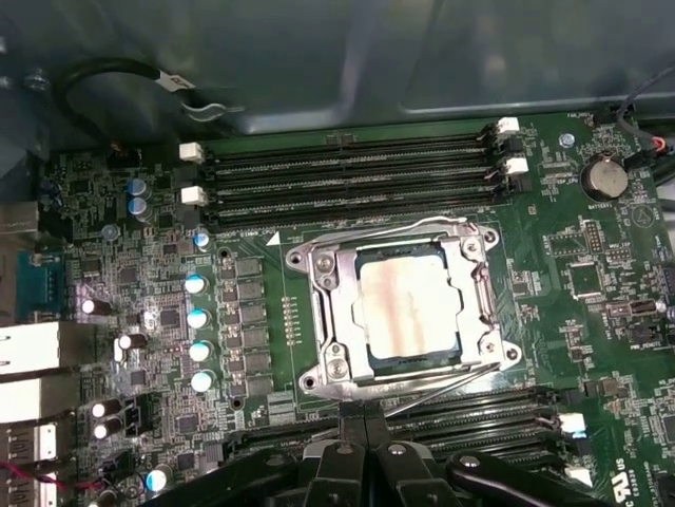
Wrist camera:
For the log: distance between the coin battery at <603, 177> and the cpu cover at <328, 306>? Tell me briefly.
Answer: It's about 15.3 cm.
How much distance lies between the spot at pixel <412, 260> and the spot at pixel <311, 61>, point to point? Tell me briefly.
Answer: Around 9.3 cm.
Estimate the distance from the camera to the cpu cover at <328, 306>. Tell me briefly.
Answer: It's 18.6 cm away.
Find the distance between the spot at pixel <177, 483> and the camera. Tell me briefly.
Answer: Roughly 17.3 cm from the viewpoint.
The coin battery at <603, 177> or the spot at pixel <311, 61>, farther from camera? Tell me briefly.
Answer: The coin battery at <603, 177> is deeper.
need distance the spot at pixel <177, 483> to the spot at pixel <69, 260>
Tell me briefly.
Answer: About 10.7 cm, straight-line.
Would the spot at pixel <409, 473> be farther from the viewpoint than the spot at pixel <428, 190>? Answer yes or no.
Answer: No.
